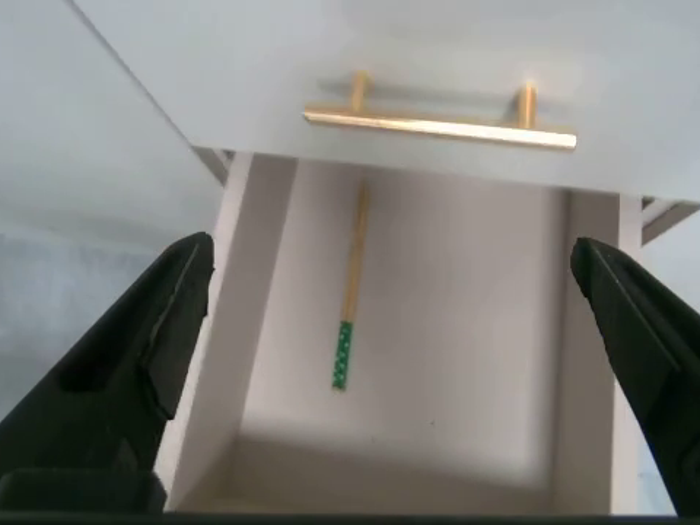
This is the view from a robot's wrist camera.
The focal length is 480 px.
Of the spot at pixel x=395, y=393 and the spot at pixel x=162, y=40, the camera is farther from the spot at pixel x=395, y=393.
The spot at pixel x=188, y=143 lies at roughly 36 cm from the camera.
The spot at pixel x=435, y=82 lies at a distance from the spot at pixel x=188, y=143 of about 20 cm.
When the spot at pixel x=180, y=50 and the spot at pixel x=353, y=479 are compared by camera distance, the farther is the spot at pixel x=353, y=479.
